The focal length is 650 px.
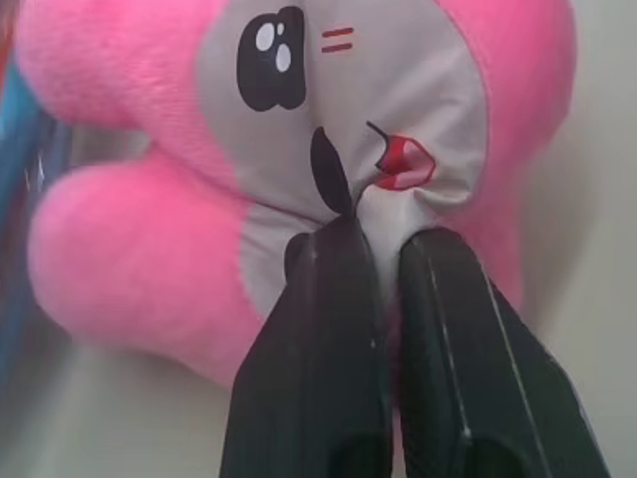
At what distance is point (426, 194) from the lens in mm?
89

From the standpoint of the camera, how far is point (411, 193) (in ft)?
0.29

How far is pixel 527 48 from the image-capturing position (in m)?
0.09

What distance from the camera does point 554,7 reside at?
94 mm

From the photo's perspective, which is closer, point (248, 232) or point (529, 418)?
point (529, 418)

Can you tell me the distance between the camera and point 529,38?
0.299 ft

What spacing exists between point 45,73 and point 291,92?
0.05 m

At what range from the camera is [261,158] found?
0.10 m

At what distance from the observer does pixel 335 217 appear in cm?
9.3

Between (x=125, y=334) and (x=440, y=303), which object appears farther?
(x=125, y=334)

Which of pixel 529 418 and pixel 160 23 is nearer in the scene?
pixel 529 418

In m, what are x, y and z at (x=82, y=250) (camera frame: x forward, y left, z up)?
(0.109, 0.039, -0.002)

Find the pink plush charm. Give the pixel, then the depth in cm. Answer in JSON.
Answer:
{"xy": [304, 112], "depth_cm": 9.3}

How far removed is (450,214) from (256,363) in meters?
0.04

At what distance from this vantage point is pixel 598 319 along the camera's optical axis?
12.8cm

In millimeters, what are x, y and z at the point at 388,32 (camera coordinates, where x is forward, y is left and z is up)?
(88, -10, 29)

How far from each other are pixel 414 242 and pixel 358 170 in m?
0.01

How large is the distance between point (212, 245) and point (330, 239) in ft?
0.09
